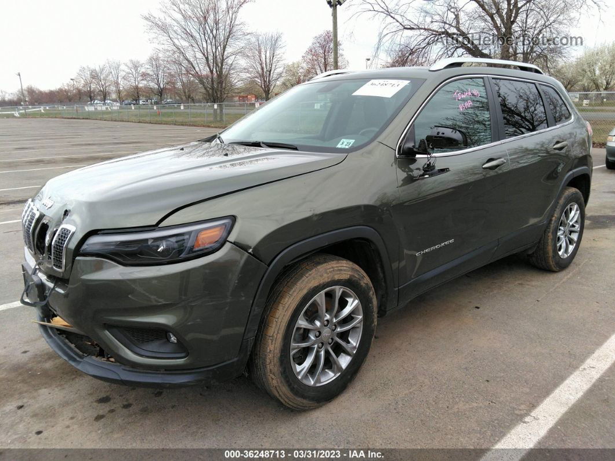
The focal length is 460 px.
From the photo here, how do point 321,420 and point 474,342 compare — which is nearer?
point 321,420

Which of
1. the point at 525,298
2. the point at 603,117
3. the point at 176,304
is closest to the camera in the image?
the point at 176,304

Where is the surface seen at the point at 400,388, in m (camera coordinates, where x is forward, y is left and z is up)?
(2.68, -0.55, -0.93)

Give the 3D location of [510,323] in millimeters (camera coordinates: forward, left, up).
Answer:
(3443, -1534, -705)

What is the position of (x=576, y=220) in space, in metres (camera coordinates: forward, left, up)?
(4.48, -2.64, 0.10)

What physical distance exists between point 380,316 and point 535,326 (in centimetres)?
134

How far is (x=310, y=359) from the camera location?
239 cm

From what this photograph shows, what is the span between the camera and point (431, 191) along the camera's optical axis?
2.79m

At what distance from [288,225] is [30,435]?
66.6 inches

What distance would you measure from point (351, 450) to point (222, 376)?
0.73m

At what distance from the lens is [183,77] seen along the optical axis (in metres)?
43.3

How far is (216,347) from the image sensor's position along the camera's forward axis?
2.03m

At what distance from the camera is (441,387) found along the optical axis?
2.69 m

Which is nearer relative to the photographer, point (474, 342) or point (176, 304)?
point (176, 304)

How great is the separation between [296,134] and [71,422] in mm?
2161

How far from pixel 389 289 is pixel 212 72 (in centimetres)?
4149

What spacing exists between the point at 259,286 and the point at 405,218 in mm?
1033

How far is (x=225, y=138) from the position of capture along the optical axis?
347 centimetres

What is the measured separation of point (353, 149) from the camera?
260cm

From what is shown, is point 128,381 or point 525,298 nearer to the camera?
point 128,381

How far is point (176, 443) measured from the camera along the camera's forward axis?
7.38 feet

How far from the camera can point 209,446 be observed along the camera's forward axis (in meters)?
2.23

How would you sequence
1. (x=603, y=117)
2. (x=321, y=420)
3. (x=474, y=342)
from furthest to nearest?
(x=603, y=117), (x=474, y=342), (x=321, y=420)
